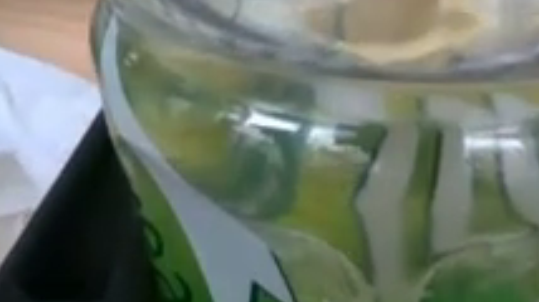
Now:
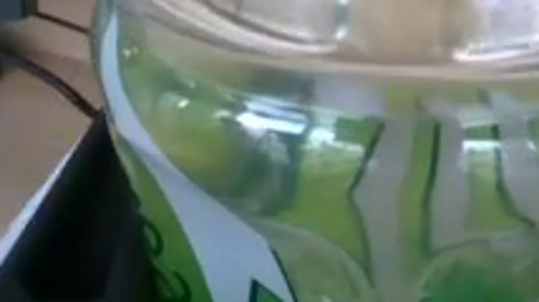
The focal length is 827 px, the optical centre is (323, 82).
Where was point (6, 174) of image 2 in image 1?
out of view
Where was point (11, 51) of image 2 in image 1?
out of view
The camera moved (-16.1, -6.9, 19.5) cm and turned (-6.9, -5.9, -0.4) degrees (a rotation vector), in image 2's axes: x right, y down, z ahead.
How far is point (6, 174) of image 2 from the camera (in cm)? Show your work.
Same point in image 1: out of view, so can't triangulate
Estimated depth: about 42.6 cm
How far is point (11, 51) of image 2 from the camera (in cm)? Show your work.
Same point in image 1: out of view, so can't triangulate
Estimated depth: about 53.2 cm
